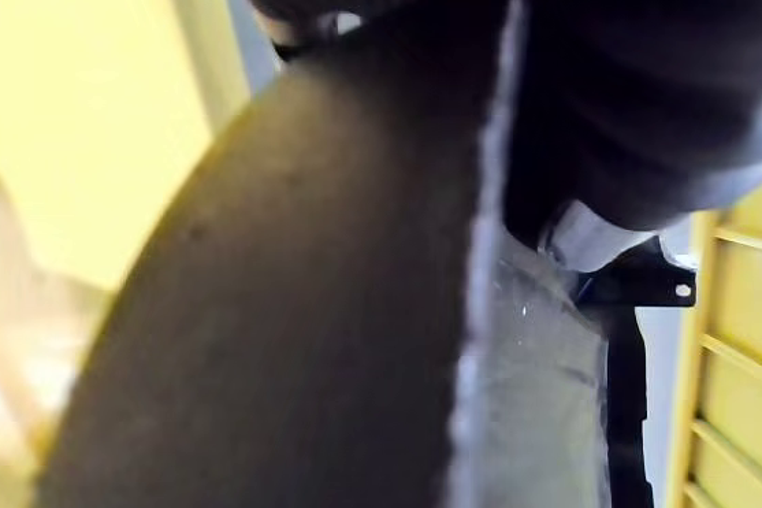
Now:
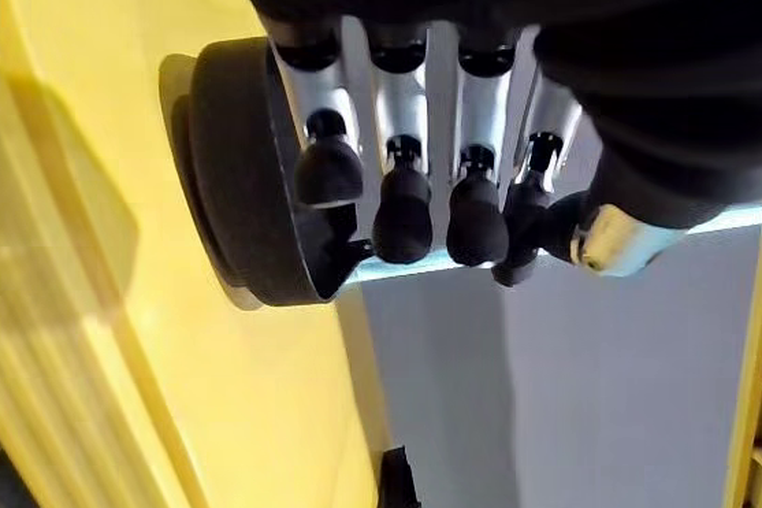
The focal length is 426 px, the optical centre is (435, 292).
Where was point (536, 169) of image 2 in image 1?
moved
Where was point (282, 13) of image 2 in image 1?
on the gripper
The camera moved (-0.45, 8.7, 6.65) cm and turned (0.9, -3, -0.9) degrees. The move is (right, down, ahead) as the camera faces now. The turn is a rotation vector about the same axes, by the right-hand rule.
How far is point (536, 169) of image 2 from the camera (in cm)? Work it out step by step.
Match in image 1: it moved, so can't triangulate
Depth ≈ 13.6 cm
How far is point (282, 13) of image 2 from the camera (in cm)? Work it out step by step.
Match in image 1: it moves with the camera, so can't triangulate
Depth ≈ 7.6 cm
